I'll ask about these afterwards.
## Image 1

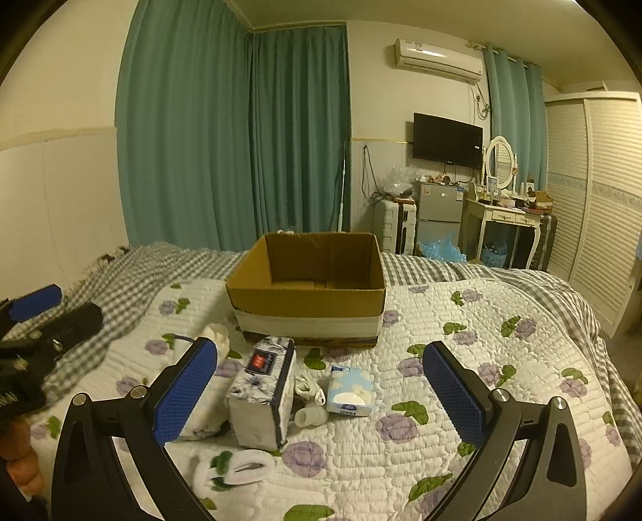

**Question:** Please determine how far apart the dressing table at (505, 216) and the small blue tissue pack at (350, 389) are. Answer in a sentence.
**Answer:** From the dressing table at (505, 216) to the small blue tissue pack at (350, 389) it is 2200 mm.

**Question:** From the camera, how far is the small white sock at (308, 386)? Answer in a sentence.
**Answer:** The picture puts the small white sock at (308, 386) at a depth of 284 mm.

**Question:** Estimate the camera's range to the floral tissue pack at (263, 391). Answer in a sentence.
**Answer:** From the lens, the floral tissue pack at (263, 391) is about 213 mm away.

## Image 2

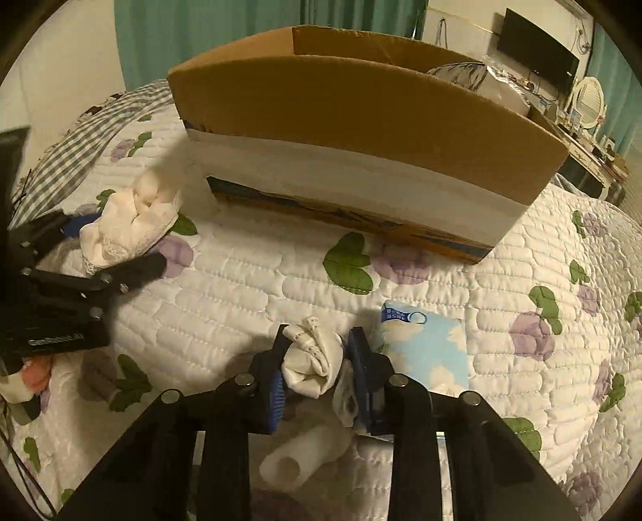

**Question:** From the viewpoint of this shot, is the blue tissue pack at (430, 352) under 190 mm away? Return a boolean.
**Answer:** True

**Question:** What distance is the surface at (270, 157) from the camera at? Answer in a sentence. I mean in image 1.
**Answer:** From where the picture was taken, the surface at (270, 157) is about 2168 mm away.

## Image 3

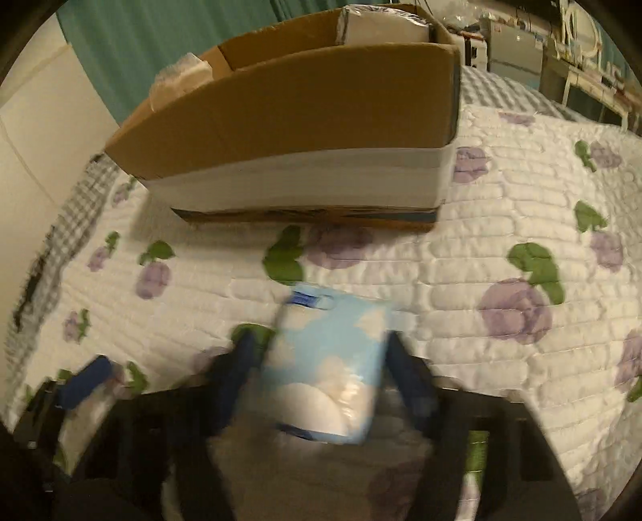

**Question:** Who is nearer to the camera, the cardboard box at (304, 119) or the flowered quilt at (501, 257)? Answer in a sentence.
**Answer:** Checking the cardboard box at (304, 119) against the flowered quilt at (501, 257), the one with less depth is the cardboard box.

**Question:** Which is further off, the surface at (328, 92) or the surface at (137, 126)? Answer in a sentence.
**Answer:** Of the surface at (328, 92) and the surface at (137, 126), the more distant from the viewpoint is the surface at (137, 126).

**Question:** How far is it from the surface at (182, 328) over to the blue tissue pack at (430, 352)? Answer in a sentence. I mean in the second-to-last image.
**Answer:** The 3D distance between the surface at (182, 328) and the blue tissue pack at (430, 352) comes to 144 mm.

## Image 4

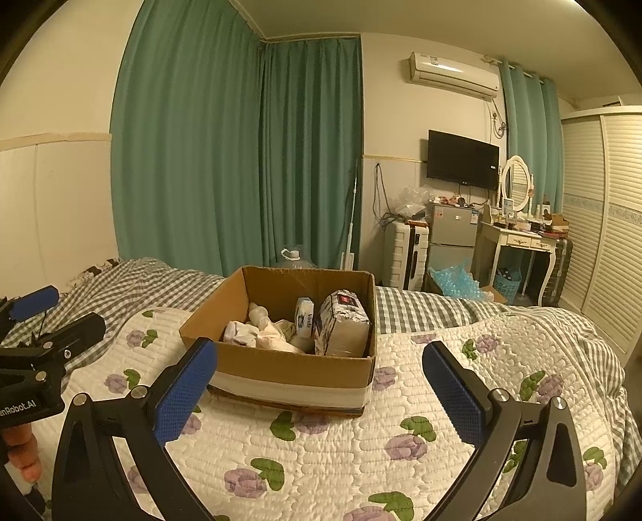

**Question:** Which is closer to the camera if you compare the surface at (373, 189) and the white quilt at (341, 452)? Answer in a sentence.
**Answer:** Measured from the camera, the closer of the surface at (373, 189) and the white quilt at (341, 452) is the white quilt at (341, 452).

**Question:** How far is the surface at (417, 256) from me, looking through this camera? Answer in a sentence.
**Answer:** The camera sees the surface at (417, 256) at a depth of 1796 mm.

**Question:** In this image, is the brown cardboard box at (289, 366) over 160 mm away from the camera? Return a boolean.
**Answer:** True

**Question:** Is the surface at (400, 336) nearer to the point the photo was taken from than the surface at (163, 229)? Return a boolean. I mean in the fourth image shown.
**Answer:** True

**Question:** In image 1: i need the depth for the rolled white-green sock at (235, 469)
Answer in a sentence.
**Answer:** The rolled white-green sock at (235, 469) appears at a camera distance of 183 mm.

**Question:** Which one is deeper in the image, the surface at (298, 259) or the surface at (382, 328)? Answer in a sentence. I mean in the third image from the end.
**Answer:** Checking the surface at (382, 328) against the surface at (298, 259), the farther from the camera turns out to be the surface at (298, 259).

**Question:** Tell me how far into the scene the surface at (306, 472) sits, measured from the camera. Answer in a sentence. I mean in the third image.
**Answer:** The estimated depth of the surface at (306, 472) from the camera is 100 mm.

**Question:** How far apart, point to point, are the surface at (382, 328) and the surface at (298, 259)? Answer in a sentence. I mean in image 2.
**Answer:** Measured in 3D, the distance from the surface at (382, 328) to the surface at (298, 259) is 73 mm.

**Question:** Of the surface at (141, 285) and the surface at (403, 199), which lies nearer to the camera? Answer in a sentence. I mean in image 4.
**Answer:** Between the surface at (141, 285) and the surface at (403, 199), the lens is nearest to the surface at (141, 285).

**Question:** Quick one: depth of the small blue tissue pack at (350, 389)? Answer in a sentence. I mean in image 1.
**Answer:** The camera sees the small blue tissue pack at (350, 389) at a depth of 290 mm.

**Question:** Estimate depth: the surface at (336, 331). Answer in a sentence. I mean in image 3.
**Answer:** From the lens, the surface at (336, 331) is about 113 mm away.

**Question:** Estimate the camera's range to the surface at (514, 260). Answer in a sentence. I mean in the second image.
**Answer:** The range from the camera to the surface at (514, 260) is 162 mm.

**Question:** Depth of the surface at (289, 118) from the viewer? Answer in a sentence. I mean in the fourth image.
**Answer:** The range from the camera to the surface at (289, 118) is 2005 mm.

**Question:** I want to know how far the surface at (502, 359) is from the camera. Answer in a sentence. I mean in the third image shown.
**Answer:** Looking through the camera, the surface at (502, 359) is about 100 mm away.

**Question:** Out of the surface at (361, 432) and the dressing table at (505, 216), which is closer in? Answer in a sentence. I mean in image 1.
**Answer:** Out of the surface at (361, 432) and the dressing table at (505, 216), closest to the camera is the surface at (361, 432).

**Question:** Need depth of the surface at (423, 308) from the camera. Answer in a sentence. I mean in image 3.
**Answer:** Measured from the camera, the surface at (423, 308) is 129 mm away.

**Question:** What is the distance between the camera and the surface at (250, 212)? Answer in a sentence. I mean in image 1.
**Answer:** The surface at (250, 212) has a depth from the camera of 2233 mm.

